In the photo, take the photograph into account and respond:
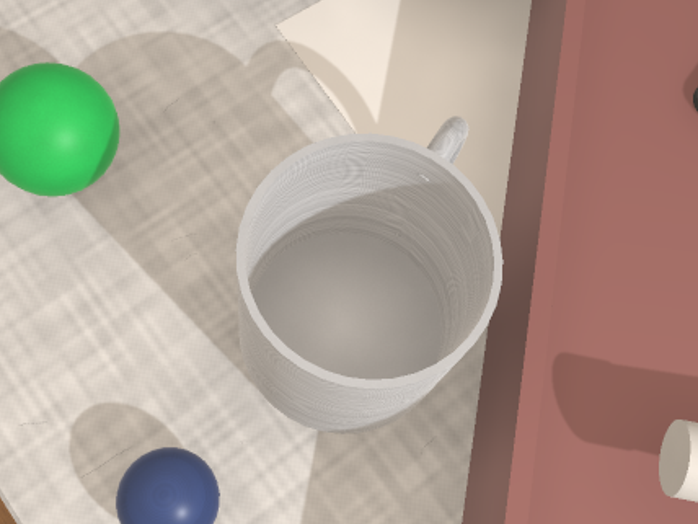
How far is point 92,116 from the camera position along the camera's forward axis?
39.9cm

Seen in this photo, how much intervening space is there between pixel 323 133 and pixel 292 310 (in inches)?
3.50

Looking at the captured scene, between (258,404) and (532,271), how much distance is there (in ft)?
0.43

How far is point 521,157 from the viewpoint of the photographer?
1.442 feet

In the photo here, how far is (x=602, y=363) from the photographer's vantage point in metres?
0.44

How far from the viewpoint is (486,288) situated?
34.6 cm

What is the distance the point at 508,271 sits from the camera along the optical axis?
418mm

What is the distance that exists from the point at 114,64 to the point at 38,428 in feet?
0.56

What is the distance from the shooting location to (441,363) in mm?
326

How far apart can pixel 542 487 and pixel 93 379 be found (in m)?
0.19

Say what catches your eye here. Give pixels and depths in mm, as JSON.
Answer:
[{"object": "ball", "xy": [51, 129], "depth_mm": 390}]

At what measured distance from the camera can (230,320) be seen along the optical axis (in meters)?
0.43

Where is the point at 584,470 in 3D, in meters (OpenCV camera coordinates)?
(0.100, 0.089, 0.420)

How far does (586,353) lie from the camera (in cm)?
43.6

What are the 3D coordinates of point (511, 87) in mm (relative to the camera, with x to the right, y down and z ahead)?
(79, -85, 477)
